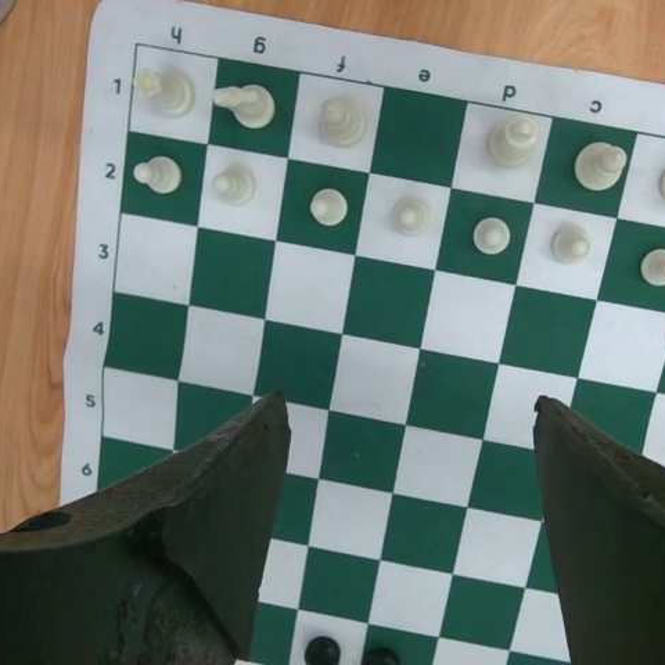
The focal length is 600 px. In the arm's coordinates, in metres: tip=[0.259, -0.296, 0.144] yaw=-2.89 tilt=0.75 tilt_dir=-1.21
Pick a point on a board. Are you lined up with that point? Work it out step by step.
Board: at (412, 335)
Spot straight below the gripper: (439, 334)
Error right in the image ≈ -0.013 m
Error up in the image ≈ -0.001 m
Image right, in the arm's axes = (cos(yaw), sin(yaw)) = (cos(-2.89), sin(-2.89)) = (-0.969, -0.249)
Image up, in the arm's axes = (-sin(yaw), cos(yaw)) = (0.249, -0.969)
Move = error right * image right + error up * image up = -0.013 * (-0.969, -0.249) + (-0.001) * (0.249, -0.969) = (0.012, 0.004) m
Target = tip + move = (0.259, -0.296) + (0.012, 0.004) = (0.271, -0.292) m
Distance to move = sqrt(0.012^2 + 0.004^2) = 0.013 m
Lined up (within 0.02 m)? 0.013 < 0.02, so yes
